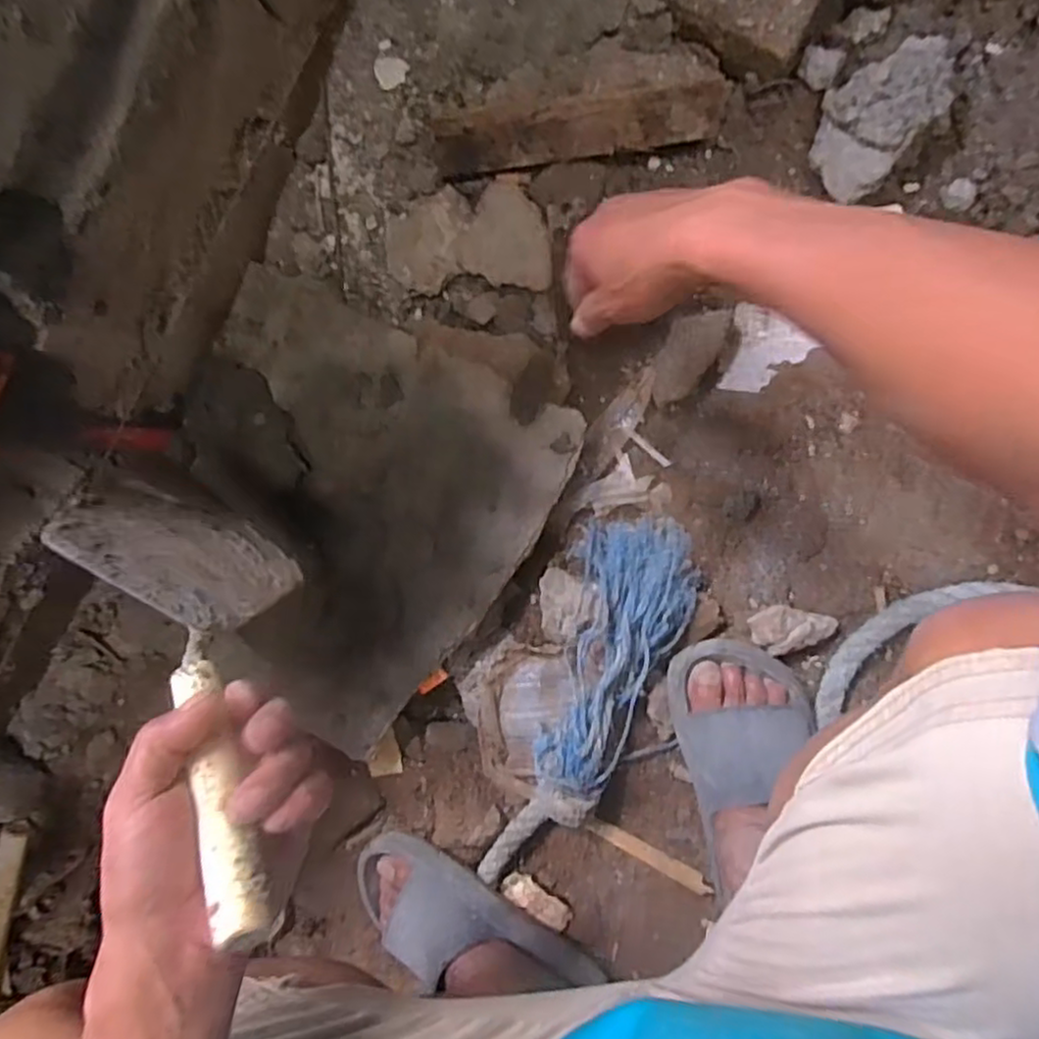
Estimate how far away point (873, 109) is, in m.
0.534
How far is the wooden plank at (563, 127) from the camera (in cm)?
57.5
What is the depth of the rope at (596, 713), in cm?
65.4
